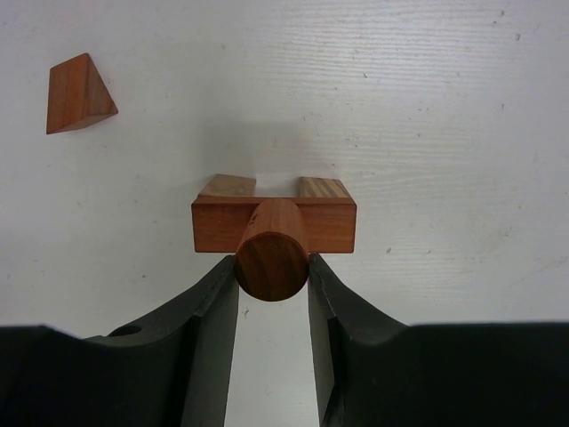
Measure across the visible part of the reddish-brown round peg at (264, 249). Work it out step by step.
Physical size ≈ 2.6 cm
Edges: (237, 249), (307, 249)
Apparent size = 307 - 237 = 70 px
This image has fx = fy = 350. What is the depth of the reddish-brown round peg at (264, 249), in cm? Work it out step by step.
Depth = focal length · physical size / apparent size = 350 · 2.6 / 70 = 13.0 cm
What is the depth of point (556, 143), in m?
0.25
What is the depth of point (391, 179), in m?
0.26
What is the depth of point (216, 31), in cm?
22.8
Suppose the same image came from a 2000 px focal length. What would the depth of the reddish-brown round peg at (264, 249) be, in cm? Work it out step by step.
Depth = focal length · physical size / apparent size = 2000 · 2.6 / 70 = 74.3 cm
